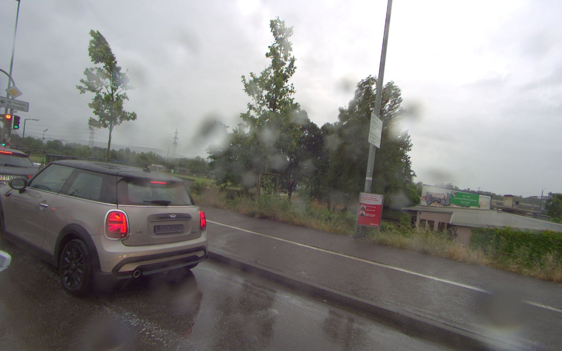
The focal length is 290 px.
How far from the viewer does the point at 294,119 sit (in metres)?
10.1

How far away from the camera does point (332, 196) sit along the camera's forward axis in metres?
35.5

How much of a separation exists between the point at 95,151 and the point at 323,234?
66.2ft

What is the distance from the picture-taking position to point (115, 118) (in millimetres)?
17106

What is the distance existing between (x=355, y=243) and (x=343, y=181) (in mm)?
26301

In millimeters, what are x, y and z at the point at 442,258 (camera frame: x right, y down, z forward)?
(3831, 1725, 6896)

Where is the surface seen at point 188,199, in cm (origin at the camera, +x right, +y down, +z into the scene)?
(-133, 22, 410)

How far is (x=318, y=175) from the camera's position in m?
49.0

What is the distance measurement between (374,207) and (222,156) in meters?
36.9

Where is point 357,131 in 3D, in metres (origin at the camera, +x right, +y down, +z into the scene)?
(8.17, -5.48, 31.44)

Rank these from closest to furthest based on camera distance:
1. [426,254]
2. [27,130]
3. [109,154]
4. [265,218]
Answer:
[426,254] < [265,218] < [109,154] < [27,130]

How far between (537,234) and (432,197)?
3858 centimetres

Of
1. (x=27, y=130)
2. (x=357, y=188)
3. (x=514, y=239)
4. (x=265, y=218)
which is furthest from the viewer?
(x=357, y=188)

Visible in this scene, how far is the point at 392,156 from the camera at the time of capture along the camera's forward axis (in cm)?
3478

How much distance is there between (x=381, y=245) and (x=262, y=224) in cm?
337

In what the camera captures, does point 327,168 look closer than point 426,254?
No

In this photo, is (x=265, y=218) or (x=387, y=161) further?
(x=387, y=161)

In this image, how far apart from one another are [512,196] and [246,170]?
47.8 metres

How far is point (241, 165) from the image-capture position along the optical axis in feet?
135

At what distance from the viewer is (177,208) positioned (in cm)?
372

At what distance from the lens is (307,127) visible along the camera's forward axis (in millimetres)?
39838

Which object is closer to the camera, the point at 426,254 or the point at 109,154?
the point at 426,254

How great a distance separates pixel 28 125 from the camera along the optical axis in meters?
18.9
